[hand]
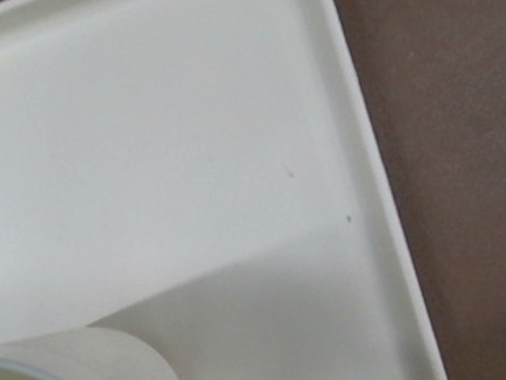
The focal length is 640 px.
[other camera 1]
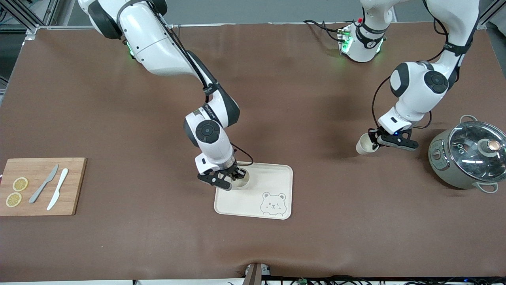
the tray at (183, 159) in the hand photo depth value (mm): 197
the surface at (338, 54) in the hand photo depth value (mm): 188
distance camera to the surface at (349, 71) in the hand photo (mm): 186
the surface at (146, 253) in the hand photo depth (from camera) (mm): 198
